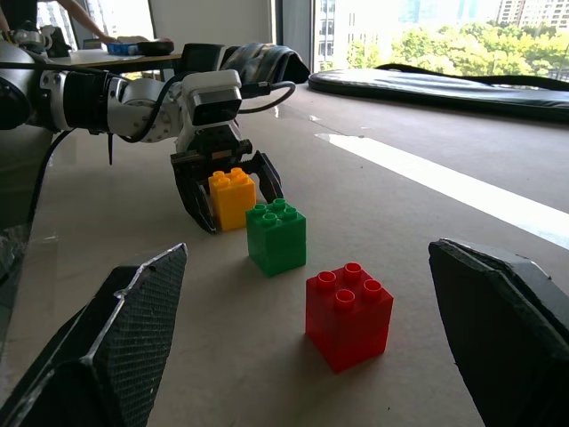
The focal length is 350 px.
Question: Estimate how far from the lens the spot at (279, 222) is.
Answer: 22 cm

Question: Which is the far one, the spot at (527, 308) or the spot at (317, 168)?
Answer: The spot at (317, 168)

Question: Which of the spot at (364, 405) or the spot at (485, 191) is the shorter distance from the camera?
Answer: The spot at (364, 405)

Question: Camera distance of the spot at (145, 373)?
Answer: 7 cm

